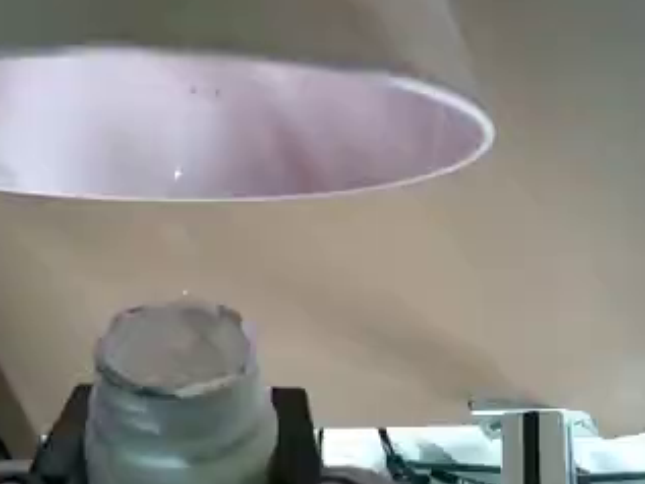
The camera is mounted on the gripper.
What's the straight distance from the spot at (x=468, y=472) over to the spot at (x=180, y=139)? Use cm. 49.5 cm
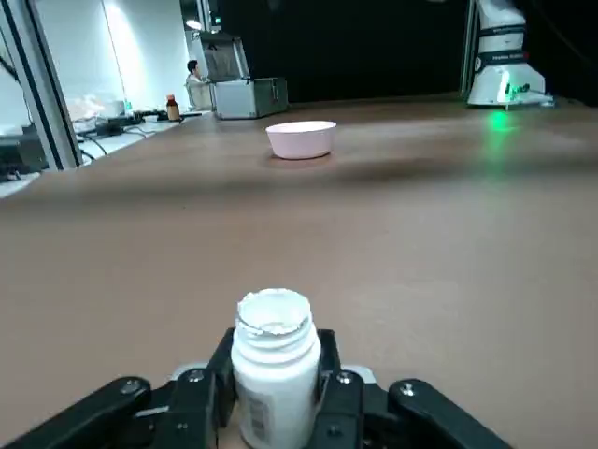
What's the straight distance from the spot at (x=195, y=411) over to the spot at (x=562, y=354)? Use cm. 17.3 cm
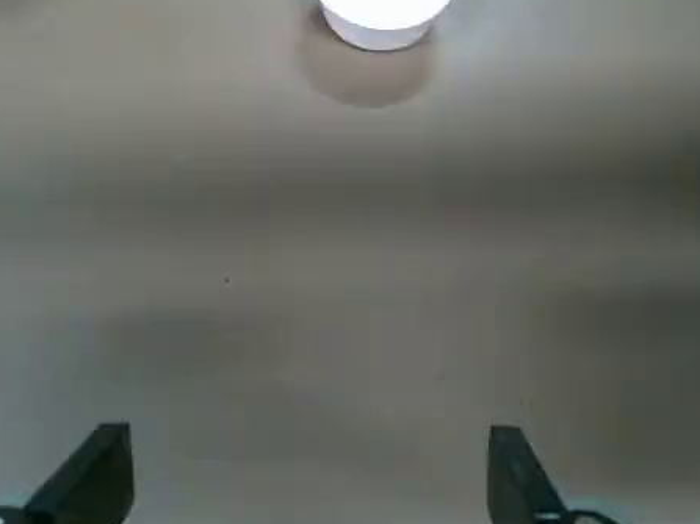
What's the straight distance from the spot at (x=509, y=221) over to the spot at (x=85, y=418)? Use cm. 34.5 cm
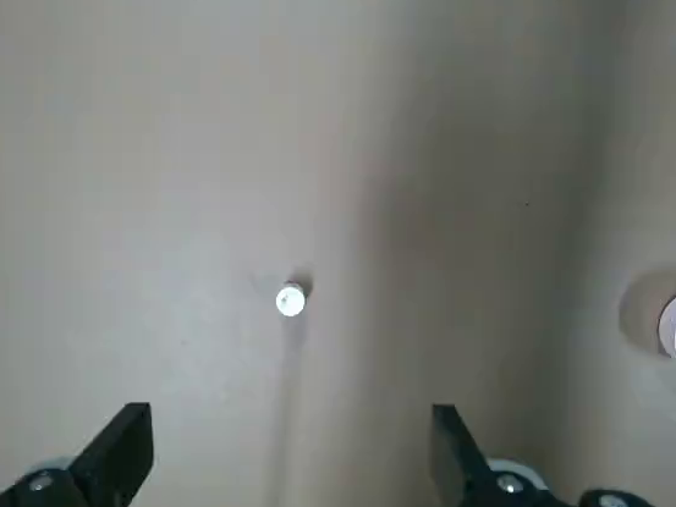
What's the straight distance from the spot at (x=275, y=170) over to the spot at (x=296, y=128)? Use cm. 5.7 cm
